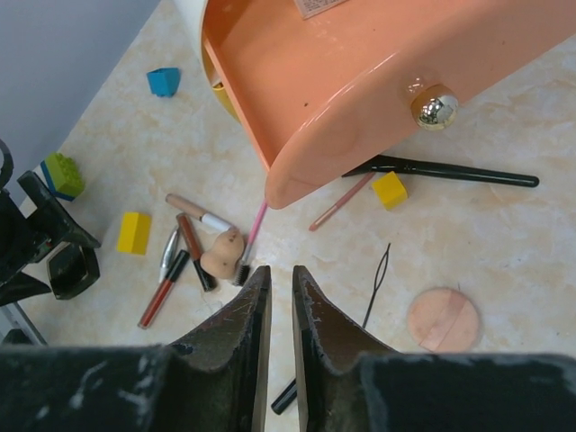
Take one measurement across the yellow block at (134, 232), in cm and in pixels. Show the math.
True size ≈ 5.1 cm
Endpoints: (131, 253), (137, 212)
Size in pixels = √((137 − 131)² + (253 − 212)²) = 41 px
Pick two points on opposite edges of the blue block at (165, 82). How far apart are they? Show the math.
True size ≈ 4.0 cm
Endpoints: (148, 82), (179, 82)
Size in pixels = 179 − 148 = 31 px
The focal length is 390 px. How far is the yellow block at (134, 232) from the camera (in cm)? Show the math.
Depth = focal length × true size / size in pixels = 390 × 5.1 / 41 = 48.5 cm
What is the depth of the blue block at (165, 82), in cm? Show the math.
Depth = focal length × true size / size in pixels = 390 × 4.0 / 31 = 50.3 cm
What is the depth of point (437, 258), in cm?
36.8
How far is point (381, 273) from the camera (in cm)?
38.4
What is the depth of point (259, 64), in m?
0.274
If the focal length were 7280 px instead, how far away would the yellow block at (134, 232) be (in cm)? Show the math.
Depth = focal length × true size / size in pixels = 7280 × 5.1 / 41 = 905.6 cm
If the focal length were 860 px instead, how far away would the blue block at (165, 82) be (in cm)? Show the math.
Depth = focal length × true size / size in pixels = 860 × 4.0 / 31 = 111.0 cm
